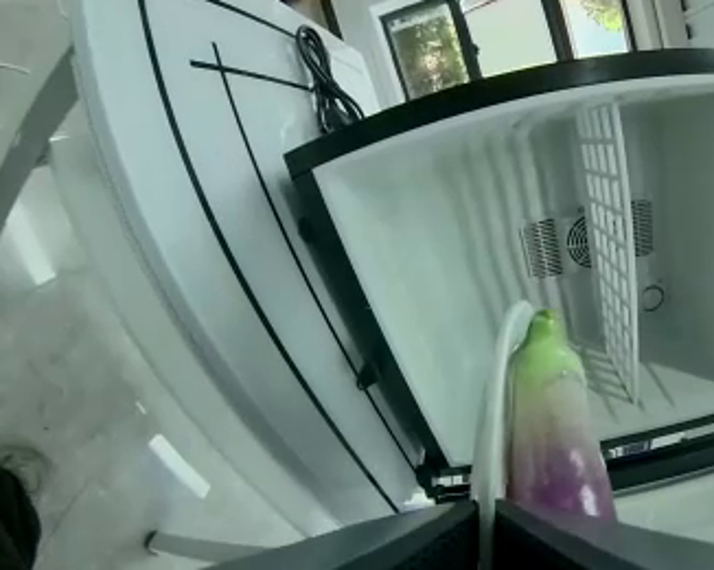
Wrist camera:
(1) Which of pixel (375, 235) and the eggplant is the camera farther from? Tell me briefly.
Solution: I think pixel (375, 235).
